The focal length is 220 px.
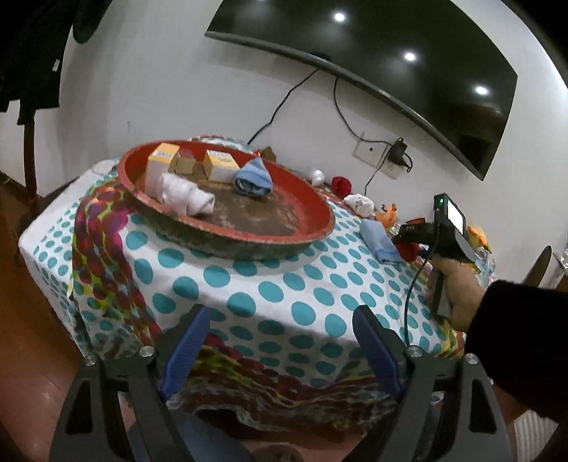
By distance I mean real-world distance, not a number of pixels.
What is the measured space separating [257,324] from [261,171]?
0.809ft

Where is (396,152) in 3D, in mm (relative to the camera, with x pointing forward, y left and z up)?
(520, -333, 266)

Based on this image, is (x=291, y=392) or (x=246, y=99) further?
(x=246, y=99)

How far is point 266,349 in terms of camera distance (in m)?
0.214

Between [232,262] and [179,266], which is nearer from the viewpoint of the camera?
[179,266]

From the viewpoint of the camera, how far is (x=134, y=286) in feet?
0.608

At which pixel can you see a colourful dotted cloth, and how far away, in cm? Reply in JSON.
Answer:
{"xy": [249, 284], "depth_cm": 19.4}

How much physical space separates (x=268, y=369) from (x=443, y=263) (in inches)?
11.41

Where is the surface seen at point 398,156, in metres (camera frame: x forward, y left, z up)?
(0.525, -0.340, 0.254)

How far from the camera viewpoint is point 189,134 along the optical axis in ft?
1.867

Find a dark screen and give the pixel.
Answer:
(408,71)

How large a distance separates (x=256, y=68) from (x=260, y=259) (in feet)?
1.830

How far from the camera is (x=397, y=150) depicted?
20.43 inches

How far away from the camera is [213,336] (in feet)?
0.718

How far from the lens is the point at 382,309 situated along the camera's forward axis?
24.0cm

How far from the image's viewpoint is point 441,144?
0.498 meters

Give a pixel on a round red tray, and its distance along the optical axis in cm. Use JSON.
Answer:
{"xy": [318, 213], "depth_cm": 34.9}

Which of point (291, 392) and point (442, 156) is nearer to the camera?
point (291, 392)

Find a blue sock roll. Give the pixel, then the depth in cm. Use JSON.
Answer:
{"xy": [253, 181], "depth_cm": 32.8}

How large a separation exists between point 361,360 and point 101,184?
0.419 m

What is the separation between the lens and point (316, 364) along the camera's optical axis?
21.6 centimetres

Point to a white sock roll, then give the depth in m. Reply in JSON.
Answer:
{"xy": [185, 195], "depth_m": 0.213}
